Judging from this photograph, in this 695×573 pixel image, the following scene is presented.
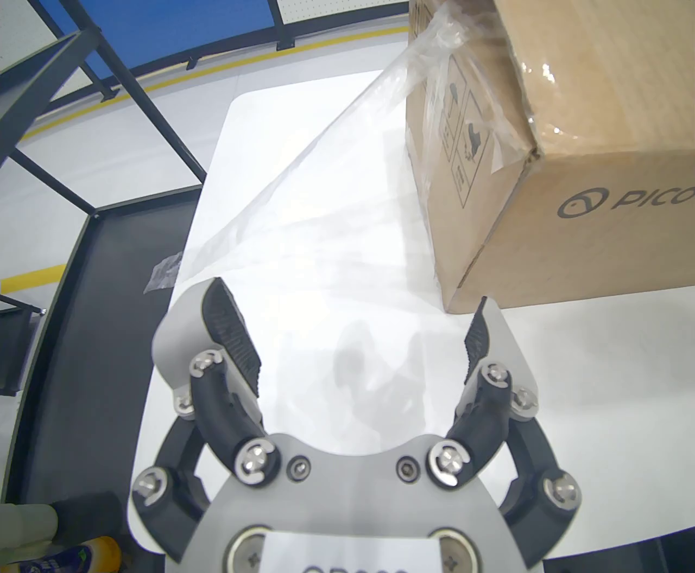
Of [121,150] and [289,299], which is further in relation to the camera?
[121,150]

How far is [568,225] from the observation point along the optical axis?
11.8 centimetres

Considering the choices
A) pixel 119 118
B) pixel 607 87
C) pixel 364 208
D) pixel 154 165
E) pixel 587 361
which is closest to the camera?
pixel 607 87

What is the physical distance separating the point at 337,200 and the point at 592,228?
0.236 meters

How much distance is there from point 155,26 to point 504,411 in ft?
9.511

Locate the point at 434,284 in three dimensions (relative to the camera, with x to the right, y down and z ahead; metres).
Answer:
(0.076, -0.002, 0.241)

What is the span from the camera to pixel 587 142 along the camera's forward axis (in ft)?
0.264

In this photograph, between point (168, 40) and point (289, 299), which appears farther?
point (168, 40)

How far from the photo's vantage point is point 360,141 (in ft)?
1.089

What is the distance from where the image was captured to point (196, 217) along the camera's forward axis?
0.322 metres

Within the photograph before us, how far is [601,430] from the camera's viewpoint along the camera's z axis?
178 mm

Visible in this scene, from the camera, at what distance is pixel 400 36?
1596 mm

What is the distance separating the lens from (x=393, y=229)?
0.273 meters

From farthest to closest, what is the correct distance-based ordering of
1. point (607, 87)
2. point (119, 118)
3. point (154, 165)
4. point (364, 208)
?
1. point (119, 118)
2. point (154, 165)
3. point (364, 208)
4. point (607, 87)

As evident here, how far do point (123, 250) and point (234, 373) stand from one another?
29.86 inches

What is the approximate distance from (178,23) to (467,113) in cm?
270.9

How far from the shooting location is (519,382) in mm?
84

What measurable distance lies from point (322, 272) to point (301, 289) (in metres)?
0.027

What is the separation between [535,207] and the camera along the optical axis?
4.14 inches

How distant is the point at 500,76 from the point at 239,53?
2.604 m

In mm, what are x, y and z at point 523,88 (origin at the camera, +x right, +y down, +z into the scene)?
(61, -71, 87)

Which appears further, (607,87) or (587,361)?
(587,361)

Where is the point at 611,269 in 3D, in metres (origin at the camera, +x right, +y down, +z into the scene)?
(0.176, -0.011, 0.166)
